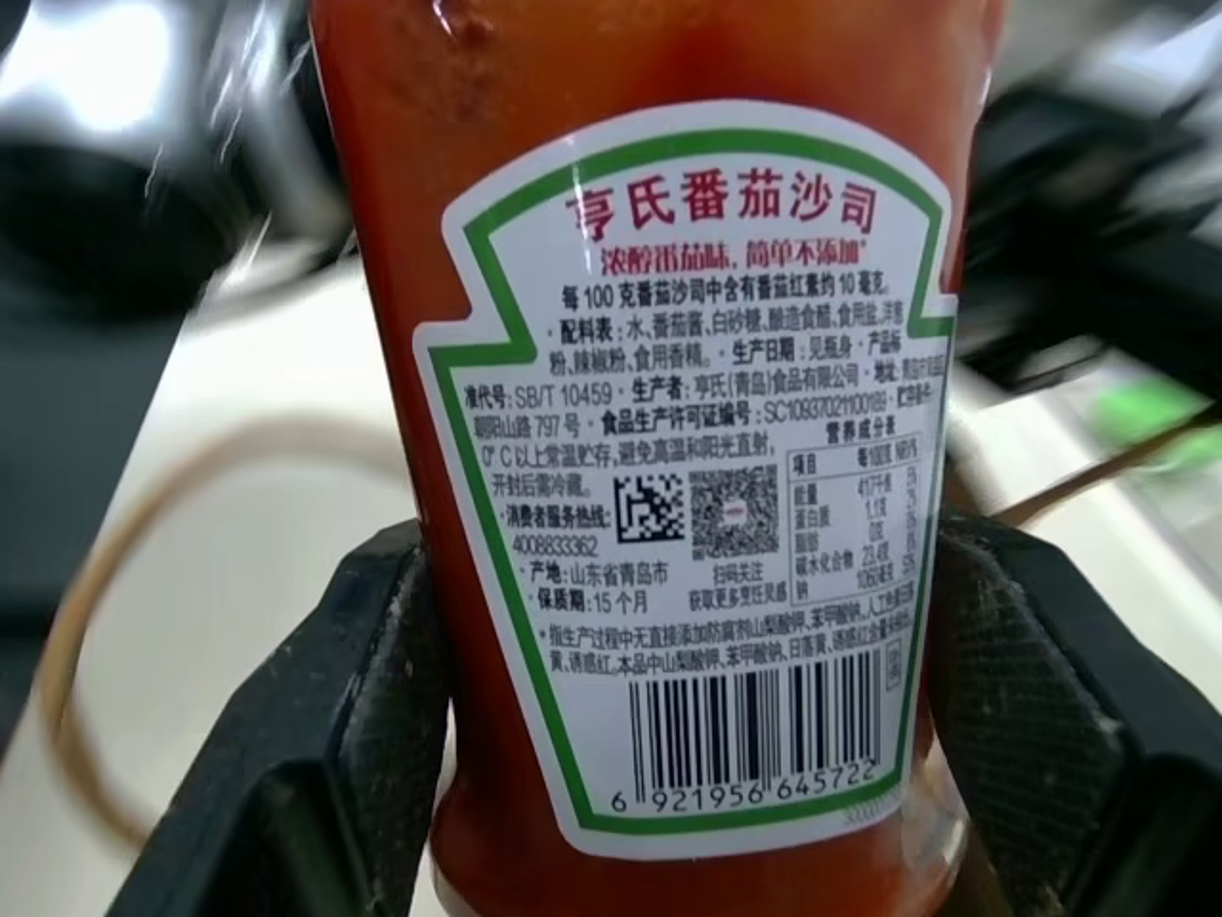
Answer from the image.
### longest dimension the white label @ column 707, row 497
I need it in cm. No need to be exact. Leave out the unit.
7

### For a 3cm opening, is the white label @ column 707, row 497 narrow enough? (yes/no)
No.

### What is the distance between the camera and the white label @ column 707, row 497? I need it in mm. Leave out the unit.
63

